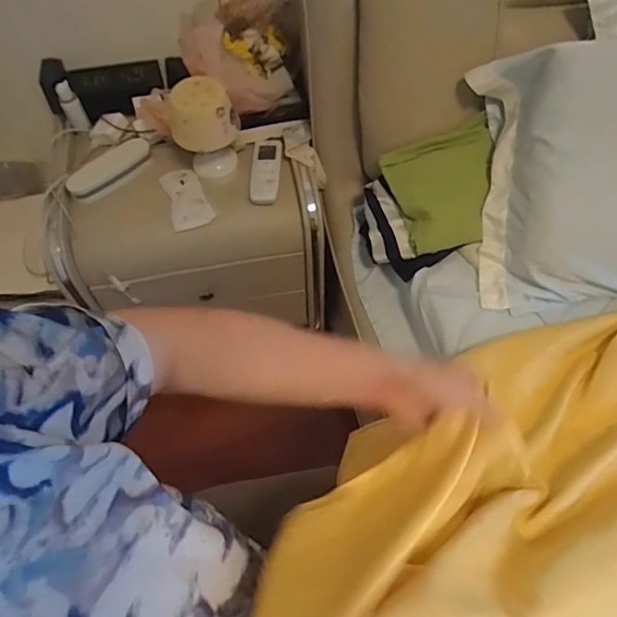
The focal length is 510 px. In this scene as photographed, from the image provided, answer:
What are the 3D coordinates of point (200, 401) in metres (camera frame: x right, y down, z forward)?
(-0.246, 0.211, 1.191)

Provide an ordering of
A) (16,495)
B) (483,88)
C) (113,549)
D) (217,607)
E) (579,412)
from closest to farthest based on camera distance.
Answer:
(16,495), (113,549), (217,607), (579,412), (483,88)

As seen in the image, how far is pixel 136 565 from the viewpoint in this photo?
285 mm

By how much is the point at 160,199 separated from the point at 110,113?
21.7cm

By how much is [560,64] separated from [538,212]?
207mm

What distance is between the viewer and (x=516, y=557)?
461 millimetres

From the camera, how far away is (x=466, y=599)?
1.246 feet

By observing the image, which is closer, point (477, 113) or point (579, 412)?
point (579, 412)

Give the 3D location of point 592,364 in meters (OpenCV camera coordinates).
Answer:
(0.395, 0.077, 0.701)

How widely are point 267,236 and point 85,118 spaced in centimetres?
44.9

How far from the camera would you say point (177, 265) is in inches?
37.69

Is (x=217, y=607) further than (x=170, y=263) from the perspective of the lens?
No

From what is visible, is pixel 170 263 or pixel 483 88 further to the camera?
pixel 170 263

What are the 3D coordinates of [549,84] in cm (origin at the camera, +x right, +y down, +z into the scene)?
(34.3, -32.0, 69.9)

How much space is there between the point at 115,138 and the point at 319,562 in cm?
90.7

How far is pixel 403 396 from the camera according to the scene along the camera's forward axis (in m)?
0.457

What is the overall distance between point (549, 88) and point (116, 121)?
2.548 feet

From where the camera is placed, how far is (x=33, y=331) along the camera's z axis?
12.42 inches

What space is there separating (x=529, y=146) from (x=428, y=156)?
166 mm

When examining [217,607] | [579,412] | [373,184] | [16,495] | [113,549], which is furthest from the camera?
[373,184]

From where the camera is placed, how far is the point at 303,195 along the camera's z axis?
923 millimetres

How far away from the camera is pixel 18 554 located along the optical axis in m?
0.239

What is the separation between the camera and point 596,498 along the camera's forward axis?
0.568 meters
